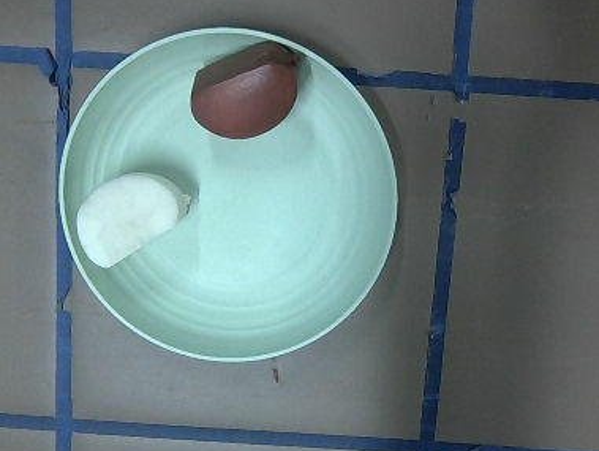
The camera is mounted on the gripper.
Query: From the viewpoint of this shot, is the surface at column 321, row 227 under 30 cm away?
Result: no
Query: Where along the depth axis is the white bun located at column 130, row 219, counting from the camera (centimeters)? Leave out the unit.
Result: 41.7
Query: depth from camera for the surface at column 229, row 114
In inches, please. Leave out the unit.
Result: 15.8
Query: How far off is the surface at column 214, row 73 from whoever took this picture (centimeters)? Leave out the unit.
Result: 40.8
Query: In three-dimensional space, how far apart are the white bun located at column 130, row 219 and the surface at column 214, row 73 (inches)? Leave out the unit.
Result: 3.7
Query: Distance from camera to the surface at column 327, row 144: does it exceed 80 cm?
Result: no
